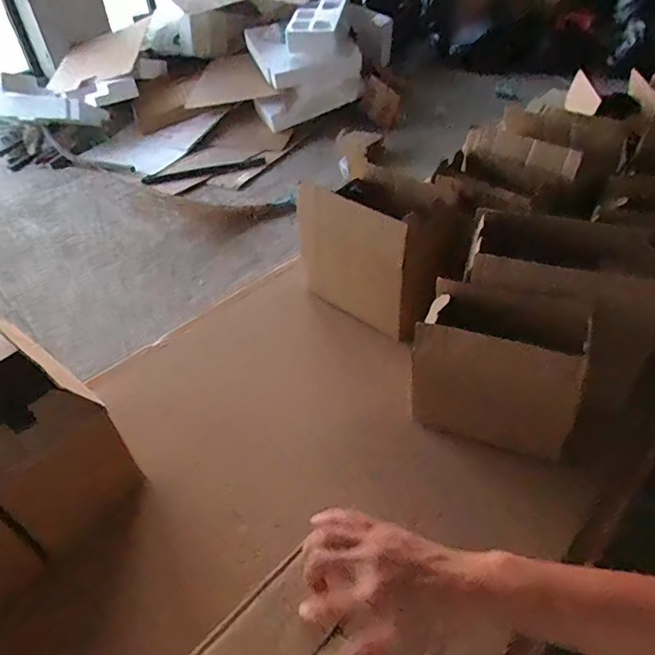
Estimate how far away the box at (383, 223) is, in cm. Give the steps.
Edges: (299, 185), (435, 283)
True size ≈ 27.0 cm
Size in the image = √((435 − 299)² + (283 − 185)²) = 168 px
Focal length ≈ 490 px
Distance from the camera = focal length × true size ÷ size in the image = 490 × 27.0 ÷ 168 = 78.8 cm
